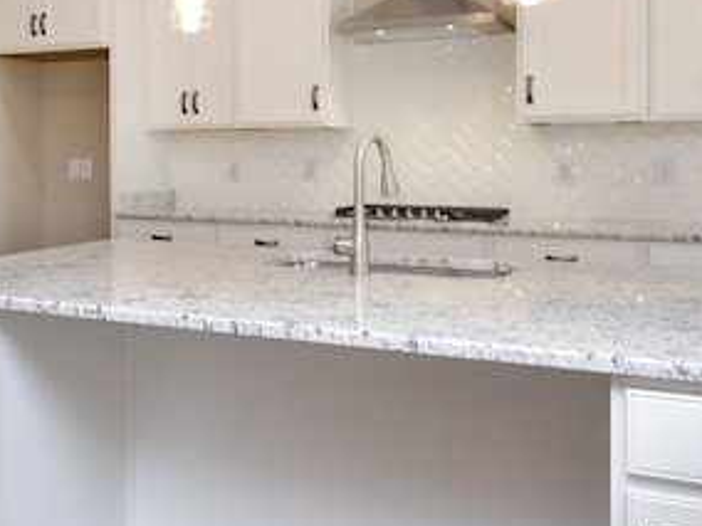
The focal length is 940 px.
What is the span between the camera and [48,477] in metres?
2.34

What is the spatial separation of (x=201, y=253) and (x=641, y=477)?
1.54 metres

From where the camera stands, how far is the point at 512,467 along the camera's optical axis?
225 cm

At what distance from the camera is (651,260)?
3824 mm

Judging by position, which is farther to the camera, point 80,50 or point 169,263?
point 80,50

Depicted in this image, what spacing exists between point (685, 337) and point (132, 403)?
1.54 meters

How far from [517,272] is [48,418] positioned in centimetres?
126

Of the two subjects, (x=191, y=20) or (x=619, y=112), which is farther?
(x=619, y=112)

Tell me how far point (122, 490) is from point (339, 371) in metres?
0.78

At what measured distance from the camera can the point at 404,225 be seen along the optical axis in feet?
13.3

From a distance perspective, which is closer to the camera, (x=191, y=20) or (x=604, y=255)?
(x=191, y=20)

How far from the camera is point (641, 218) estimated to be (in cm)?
440

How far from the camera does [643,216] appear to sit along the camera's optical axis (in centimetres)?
441

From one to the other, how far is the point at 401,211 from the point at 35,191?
2.38 m

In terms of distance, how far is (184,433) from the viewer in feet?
8.49

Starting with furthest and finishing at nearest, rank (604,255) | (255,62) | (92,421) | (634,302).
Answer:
(255,62), (604,255), (92,421), (634,302)

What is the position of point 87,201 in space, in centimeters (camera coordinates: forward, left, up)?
(548, 159, 37)

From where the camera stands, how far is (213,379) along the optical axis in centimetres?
253

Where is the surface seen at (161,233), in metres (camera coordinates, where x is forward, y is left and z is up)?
(4.57, 0.94, 0.15)

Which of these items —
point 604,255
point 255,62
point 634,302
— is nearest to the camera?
point 634,302

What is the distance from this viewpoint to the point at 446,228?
4016mm

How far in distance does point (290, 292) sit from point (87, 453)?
0.84 m

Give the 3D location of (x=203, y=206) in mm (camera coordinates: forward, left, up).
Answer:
(5149, 823, 317)
